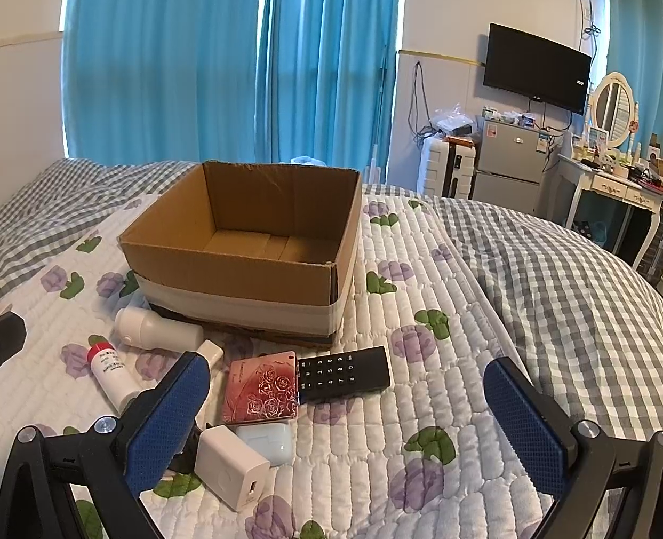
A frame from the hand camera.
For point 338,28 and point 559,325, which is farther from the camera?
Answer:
Point 338,28 is farther.
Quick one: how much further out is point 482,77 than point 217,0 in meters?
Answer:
Roughly 0.39 m.
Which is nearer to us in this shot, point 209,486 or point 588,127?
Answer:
Point 209,486 is in front.
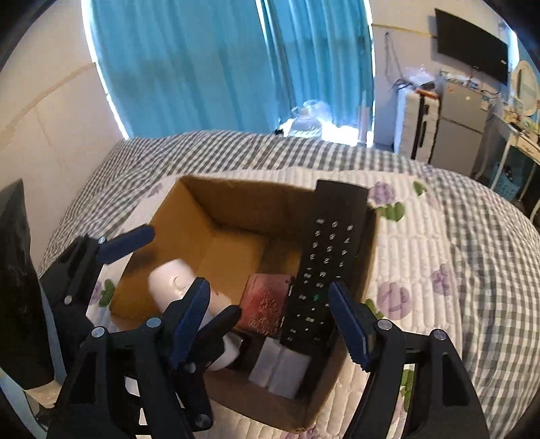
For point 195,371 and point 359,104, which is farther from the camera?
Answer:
Point 359,104 is farther.
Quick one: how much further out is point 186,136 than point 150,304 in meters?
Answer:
Roughly 0.32 m.
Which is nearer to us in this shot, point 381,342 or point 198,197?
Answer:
Point 381,342 is in front.
